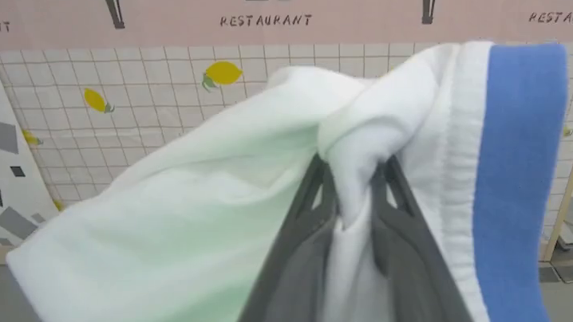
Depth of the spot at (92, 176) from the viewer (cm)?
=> 100.1 centimeters
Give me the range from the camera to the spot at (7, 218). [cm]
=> 110.7 centimeters
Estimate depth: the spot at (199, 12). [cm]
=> 75.1 centimeters
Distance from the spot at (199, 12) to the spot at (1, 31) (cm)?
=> 40.1 centimeters
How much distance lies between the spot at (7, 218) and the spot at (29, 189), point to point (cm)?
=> 14.2 centimeters
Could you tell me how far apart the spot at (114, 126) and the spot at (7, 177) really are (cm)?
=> 33.2 centimeters
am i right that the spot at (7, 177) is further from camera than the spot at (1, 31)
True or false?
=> True
